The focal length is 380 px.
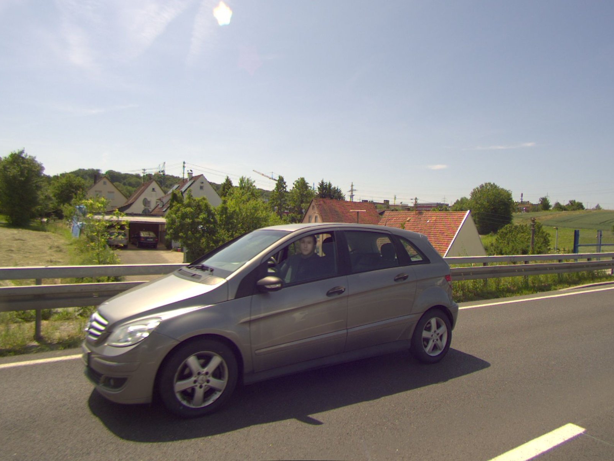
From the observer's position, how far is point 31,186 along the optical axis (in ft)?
136

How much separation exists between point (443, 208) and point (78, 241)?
4291 cm

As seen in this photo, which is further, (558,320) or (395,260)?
(558,320)

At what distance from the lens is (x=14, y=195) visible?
4069cm

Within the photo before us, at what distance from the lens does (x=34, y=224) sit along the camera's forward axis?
40542mm

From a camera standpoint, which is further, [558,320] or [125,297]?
[558,320]

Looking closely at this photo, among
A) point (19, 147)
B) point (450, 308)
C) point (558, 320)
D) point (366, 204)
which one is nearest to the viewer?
point (450, 308)

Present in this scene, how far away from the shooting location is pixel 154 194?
60073mm

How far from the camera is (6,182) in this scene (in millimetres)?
40626

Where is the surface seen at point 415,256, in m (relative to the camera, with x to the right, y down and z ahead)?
(1.35, 0.31, 4.71)

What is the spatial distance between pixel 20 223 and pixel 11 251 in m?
23.6

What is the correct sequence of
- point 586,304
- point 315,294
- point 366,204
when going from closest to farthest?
1. point 315,294
2. point 586,304
3. point 366,204

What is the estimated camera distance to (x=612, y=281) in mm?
12170

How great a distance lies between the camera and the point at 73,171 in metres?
63.6

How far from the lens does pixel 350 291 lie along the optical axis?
3.90m

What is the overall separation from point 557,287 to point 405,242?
8.25 meters

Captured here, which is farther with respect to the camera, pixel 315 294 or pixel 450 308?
pixel 450 308

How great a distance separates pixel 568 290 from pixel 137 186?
6442cm

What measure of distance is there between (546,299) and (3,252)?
2580cm

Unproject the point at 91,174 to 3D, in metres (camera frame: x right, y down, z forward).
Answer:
(-43.66, -10.79, 76.83)

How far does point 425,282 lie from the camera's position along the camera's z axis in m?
4.40

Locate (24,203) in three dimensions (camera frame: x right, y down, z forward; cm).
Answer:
(-3099, -280, 4142)

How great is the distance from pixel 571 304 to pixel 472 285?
16.5 ft
